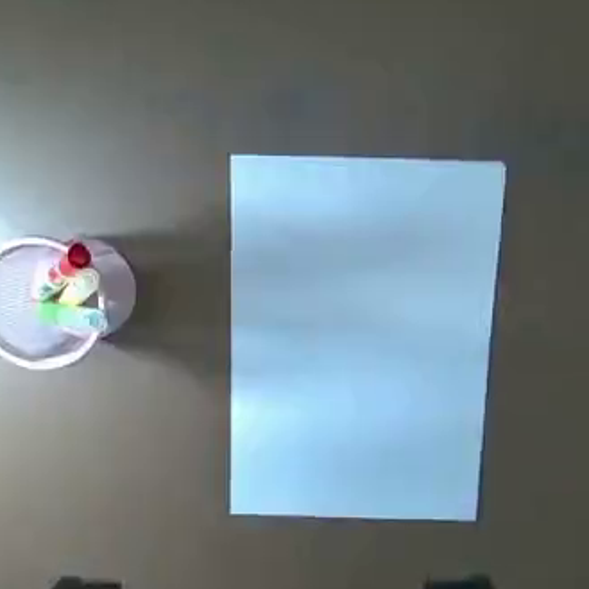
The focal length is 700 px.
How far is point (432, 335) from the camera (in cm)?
56.4
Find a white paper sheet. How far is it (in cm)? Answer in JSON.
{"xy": [364, 339], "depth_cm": 56.4}
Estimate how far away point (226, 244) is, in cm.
54.6
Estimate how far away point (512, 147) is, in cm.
53.2
